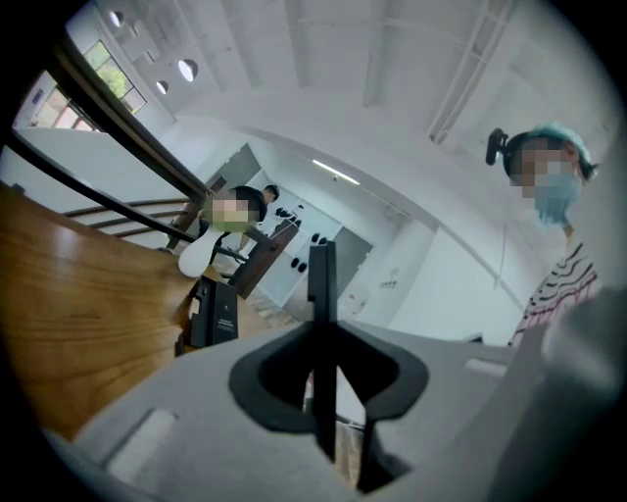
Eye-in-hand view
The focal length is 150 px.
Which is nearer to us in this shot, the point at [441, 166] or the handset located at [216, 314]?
The handset located at [216, 314]
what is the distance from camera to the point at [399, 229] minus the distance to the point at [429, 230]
Approximately 1.87 m
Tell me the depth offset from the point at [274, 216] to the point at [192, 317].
Approximately -3.49 m
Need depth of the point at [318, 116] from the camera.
Approximately 1.77 m
